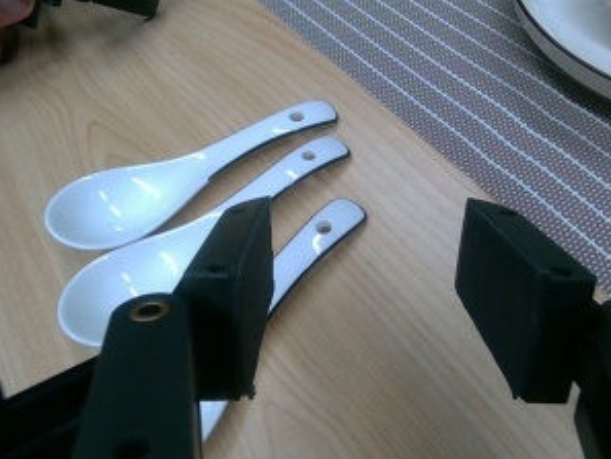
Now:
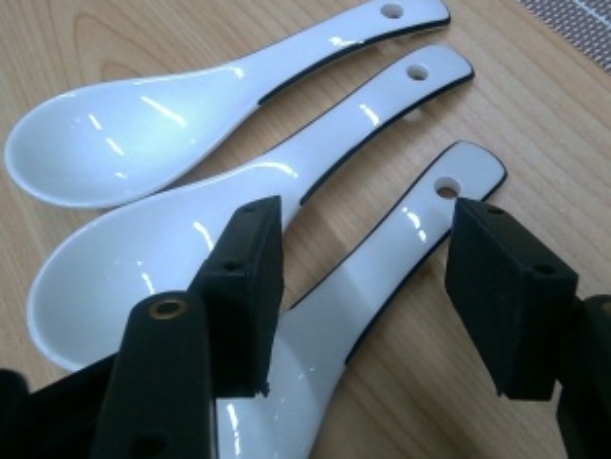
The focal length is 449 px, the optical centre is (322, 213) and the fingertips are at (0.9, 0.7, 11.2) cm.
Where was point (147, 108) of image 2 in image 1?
[135, 185]
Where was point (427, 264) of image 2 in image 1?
[314, 276]
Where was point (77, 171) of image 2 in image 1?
[90, 226]
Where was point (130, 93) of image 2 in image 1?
[125, 176]
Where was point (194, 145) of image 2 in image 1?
[166, 208]
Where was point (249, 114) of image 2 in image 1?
[203, 186]
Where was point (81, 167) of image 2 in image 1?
[92, 224]
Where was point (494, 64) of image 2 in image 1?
[365, 147]
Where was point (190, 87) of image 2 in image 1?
[165, 170]
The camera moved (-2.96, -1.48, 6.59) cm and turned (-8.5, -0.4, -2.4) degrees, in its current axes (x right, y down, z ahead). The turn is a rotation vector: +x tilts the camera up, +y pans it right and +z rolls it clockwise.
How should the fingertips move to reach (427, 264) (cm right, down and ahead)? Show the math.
In image 1: (314, 276)
Lens distortion: small
With the camera's turn undone = (314, 276) rotated by (8.5, 0.4, 2.4) degrees = (316, 209)
Disparity in x = 316 - 427 = -111 px
Pixels from centre = 316 - 322 = -6 px
Depth = (focal length * move right - pixels from centre * move ahead) / disparity = (449 * (-2.96) - (-6) * 6.59) / (-111) = (-1329.04 - (-39.54)) / (-111) = -1289.5 / (-111) = 11.6 cm
Right of the camera = (x - centre x) * depth / focal length = (427 - 322) * 11.6 / 449 = 2.7 cm
Down from the camera = (y - centre y) * depth / focal length = (264 - 213) * 11.6 / 449 = 1.3 cm
From the fingertips = (right, down, depth) - fingertips = (2.7, 1.3, 11.6) - (0.9, 0.7, 11.2) = (1.8, 0.6, 0.4) cm
Would closing now pinch that exact spot? yes
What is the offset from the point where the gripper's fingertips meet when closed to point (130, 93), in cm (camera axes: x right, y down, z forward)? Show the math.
In image 1: (125, 176)
Lens distortion: small
With the camera's turn undone = (125, 176) rotated by (8.5, 0.4, 2.4) degrees = (127, 99)
Disparity in y = 99 - 93 = 6 px, too small to triangulate
Estimated depth: about 13.4 cm
Right of the camera = (x - centre x) * depth / focal length = (130 - 322) * 13.4 / 449 = -5.7 cm
Down from the camera = (y - centre y) * depth / focal length = (93 - 213) * 13.4 / 449 = -3.6 cm
From the fingertips = (right, down, depth) - fingertips = (-5.7, -3.6, 13.4) - (0.9, 0.7, 11.2) = (-6.6, -4.3, 2.2) cm
Would closing now pinch that exact spot? no
